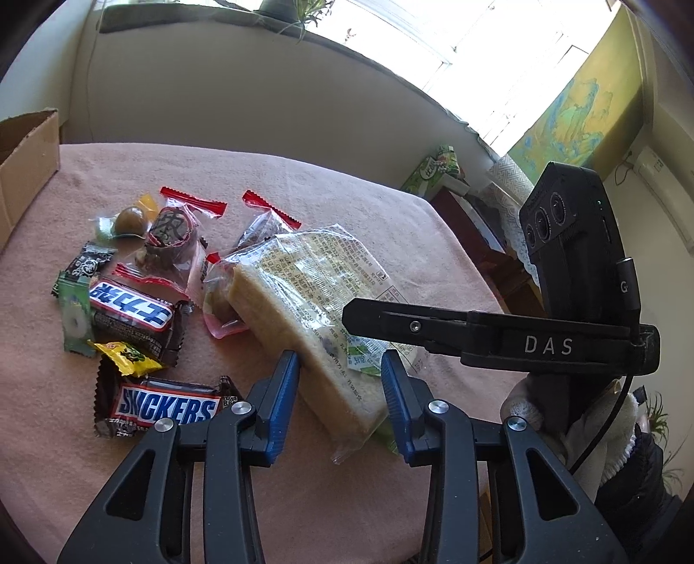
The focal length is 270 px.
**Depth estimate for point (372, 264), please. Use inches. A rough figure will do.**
7

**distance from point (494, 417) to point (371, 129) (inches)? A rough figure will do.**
32

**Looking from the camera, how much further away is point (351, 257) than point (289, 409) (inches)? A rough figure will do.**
3

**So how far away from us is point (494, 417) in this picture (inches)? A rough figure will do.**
8

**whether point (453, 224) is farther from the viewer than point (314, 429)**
Yes.

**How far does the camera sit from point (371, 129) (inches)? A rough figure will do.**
28

